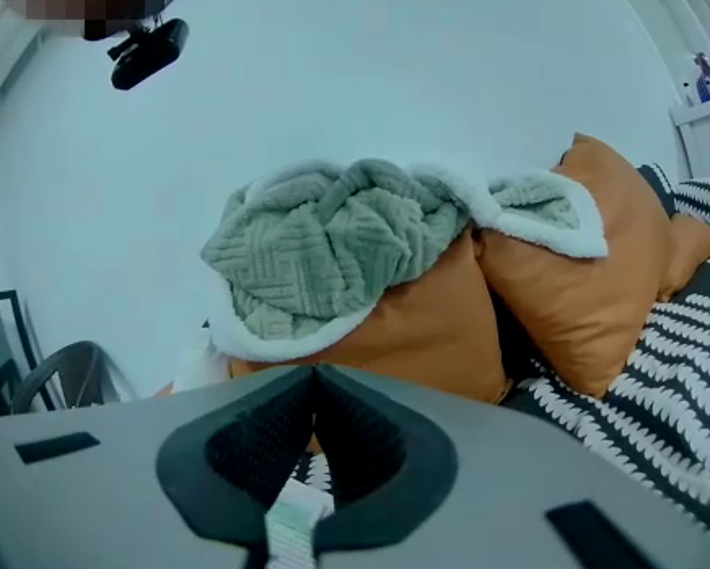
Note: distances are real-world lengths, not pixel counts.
What is the direct line distance between point (126,255) and point (292,333)?
Answer: 73.5 cm
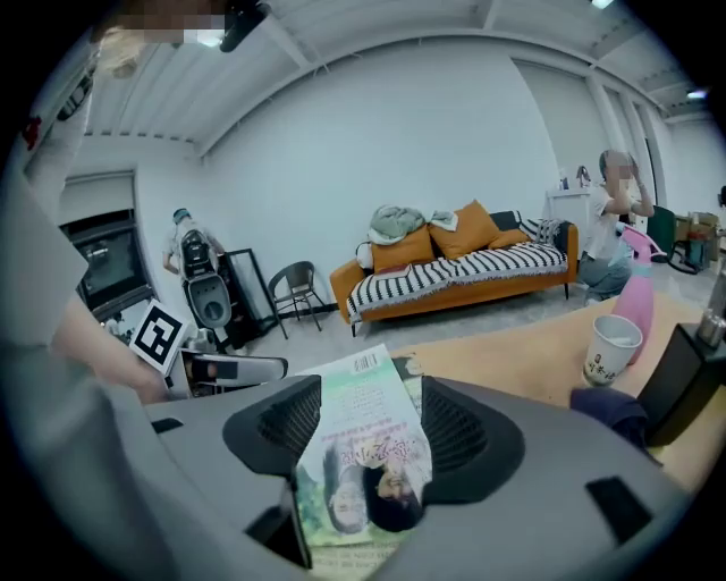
What is the direct line distance between point (511,226) and point (380,174)?
Answer: 128.0 cm
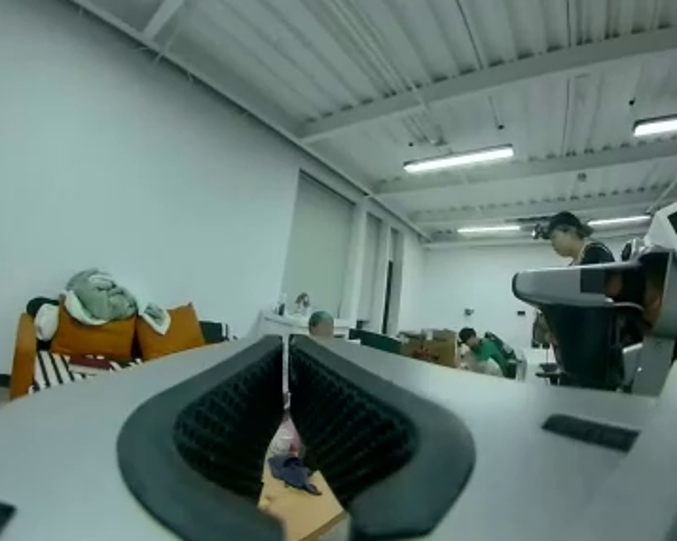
What is the direct line distance between point (450,228) and point (442,73)?
Answer: 412.3 cm
